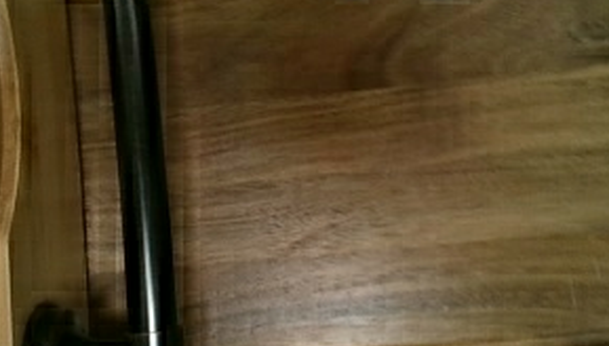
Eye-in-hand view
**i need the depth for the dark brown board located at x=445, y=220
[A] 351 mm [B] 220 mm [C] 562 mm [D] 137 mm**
[A] 351 mm

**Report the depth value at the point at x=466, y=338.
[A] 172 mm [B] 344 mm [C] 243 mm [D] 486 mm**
[B] 344 mm

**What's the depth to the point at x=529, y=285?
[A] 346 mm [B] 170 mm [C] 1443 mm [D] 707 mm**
[A] 346 mm

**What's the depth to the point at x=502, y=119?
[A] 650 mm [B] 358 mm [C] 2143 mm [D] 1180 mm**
[B] 358 mm

